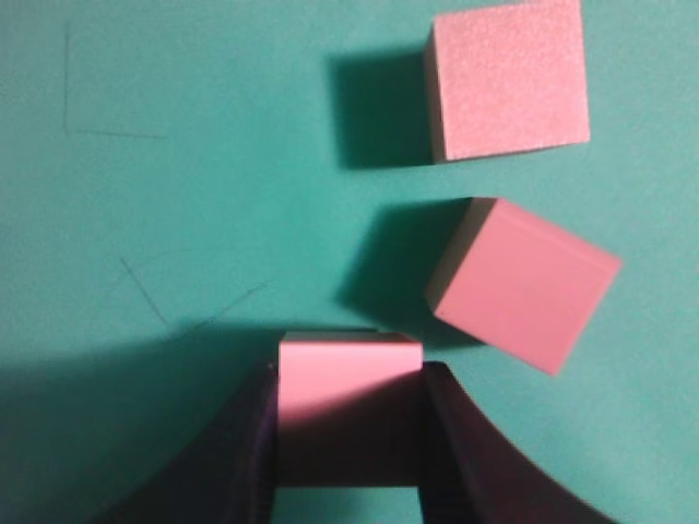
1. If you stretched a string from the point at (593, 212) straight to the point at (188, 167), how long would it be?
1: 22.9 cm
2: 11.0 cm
2
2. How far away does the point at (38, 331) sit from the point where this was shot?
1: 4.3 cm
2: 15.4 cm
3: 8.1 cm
2
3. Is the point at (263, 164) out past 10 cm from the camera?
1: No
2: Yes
2
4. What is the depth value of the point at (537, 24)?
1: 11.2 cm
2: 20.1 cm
1
